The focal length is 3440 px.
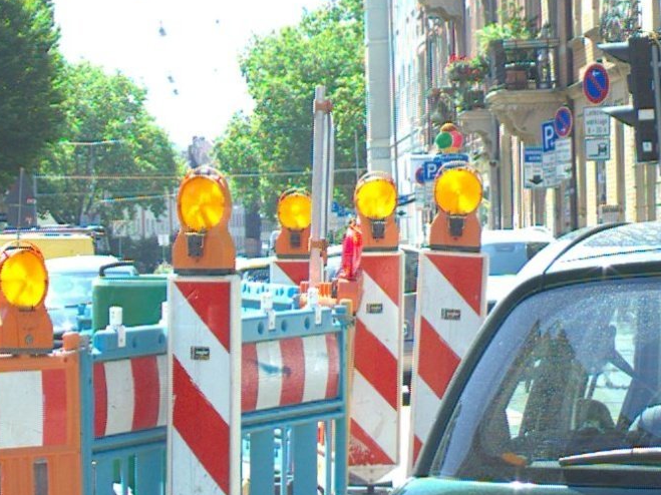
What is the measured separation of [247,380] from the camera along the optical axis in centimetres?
1207

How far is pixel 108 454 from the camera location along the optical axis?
11.7 m

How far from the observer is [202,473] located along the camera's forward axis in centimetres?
1197

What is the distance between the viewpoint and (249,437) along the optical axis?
39.6ft

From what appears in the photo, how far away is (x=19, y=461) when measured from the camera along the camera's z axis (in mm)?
11688

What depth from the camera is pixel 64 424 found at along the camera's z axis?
453 inches

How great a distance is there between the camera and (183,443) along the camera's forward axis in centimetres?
1214
